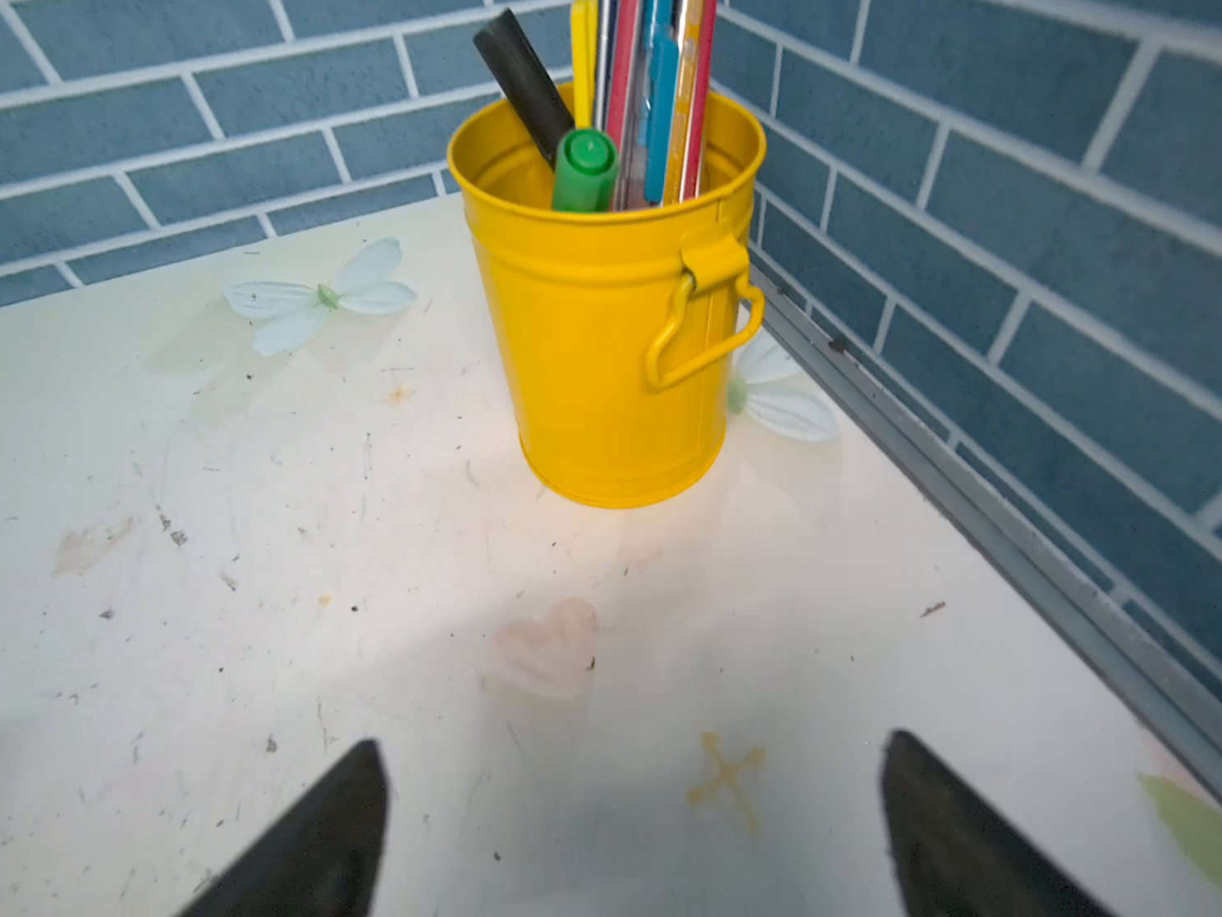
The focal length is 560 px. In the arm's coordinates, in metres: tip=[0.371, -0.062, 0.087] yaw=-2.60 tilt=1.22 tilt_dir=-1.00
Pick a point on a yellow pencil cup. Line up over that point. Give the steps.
Yellow pencil cup: pixel (614, 292)
Spot straight below the gripper: (640, 857)
Error right in the image ≈ 0.001 m
Error up in the image ≈ 0.107 m
Image right, in the arm's axes = (cos(yaw), sin(yaw)) = (cos(-2.60), sin(-2.60)) = (-0.857, -0.516)
Image up, in the arm's axes = (-sin(yaw), cos(yaw)) = (0.516, -0.857)
Move = error right · image right + error up · image up = 0.001 · (-0.857, -0.516) + 0.107 · (0.516, -0.857) = (0.054, -0.092) m
Target = tip + move = (0.371, -0.062) + (0.054, -0.092) = (0.425, -0.154) m
Length of the move = √(0.054² + (-0.092)²) = 0.107 m
Lined up before moving (within 0.02 m)? 0.107 ≥ 0.02, so no
